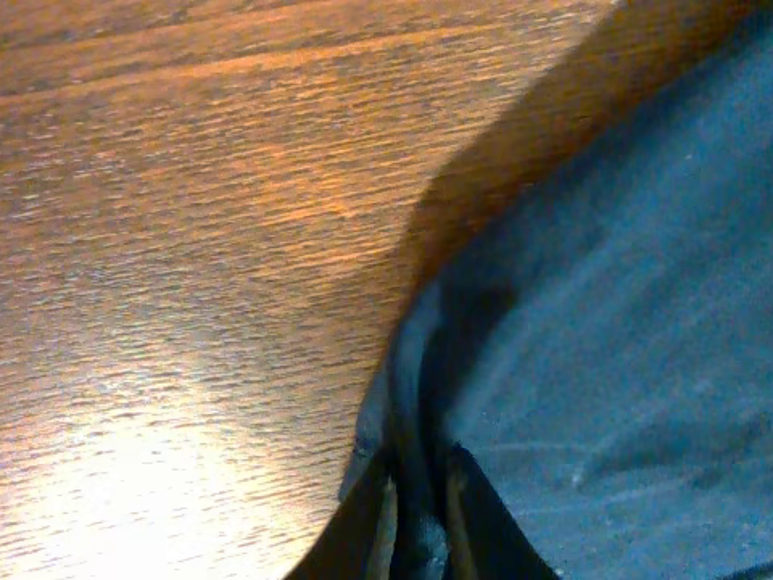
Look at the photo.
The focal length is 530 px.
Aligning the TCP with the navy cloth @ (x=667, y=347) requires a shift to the right.
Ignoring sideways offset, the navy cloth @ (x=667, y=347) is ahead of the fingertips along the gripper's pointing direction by 0.015m.
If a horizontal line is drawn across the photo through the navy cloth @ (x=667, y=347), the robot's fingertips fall below it.
